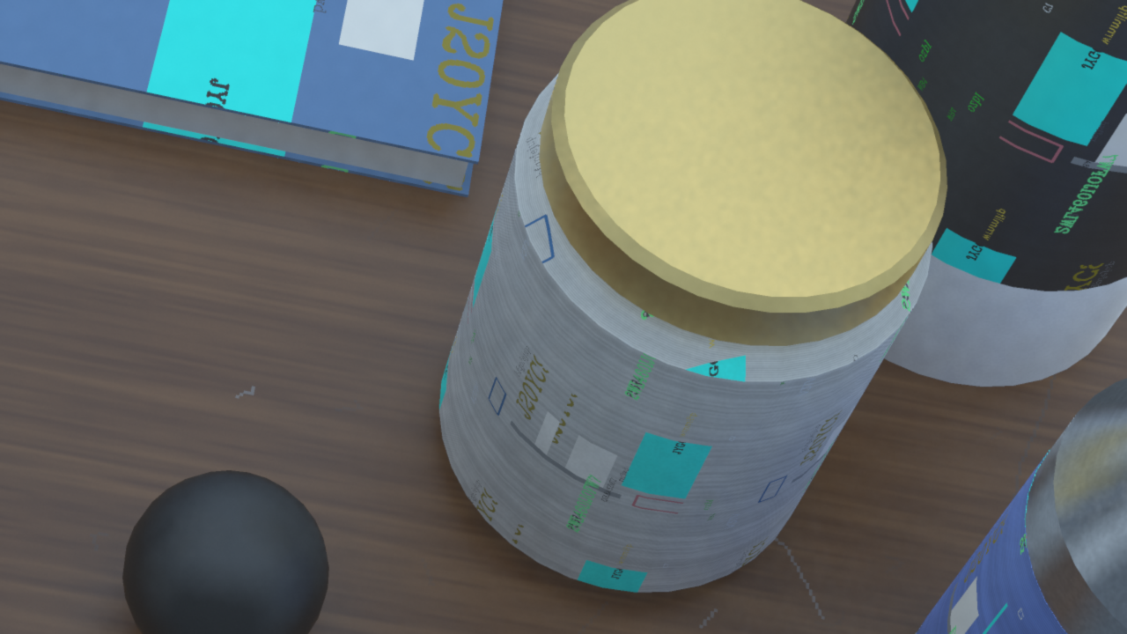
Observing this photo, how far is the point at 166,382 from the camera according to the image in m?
0.531

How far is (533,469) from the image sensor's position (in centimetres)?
49.7

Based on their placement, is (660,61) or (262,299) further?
(262,299)

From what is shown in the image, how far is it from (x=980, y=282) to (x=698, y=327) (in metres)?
0.119

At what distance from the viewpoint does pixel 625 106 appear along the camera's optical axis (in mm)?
455

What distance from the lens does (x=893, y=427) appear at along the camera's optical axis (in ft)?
1.852

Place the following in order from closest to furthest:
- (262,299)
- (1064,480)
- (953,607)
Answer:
(1064,480) → (953,607) → (262,299)

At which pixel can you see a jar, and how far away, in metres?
(688, 286), 0.438 metres

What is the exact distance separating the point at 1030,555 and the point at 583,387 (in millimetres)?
87

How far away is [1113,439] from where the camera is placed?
0.439m

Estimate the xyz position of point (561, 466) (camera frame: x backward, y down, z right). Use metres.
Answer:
(-0.490, 0.029, 0.000)

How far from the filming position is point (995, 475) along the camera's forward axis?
56.3 centimetres

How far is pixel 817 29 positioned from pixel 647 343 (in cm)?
7.2

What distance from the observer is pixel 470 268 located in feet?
1.851

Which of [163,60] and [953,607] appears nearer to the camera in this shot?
[953,607]

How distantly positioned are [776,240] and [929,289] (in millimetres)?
113

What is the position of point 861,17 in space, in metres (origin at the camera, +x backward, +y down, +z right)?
(-0.538, -0.064, 0.064)

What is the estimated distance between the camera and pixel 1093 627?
43.7cm
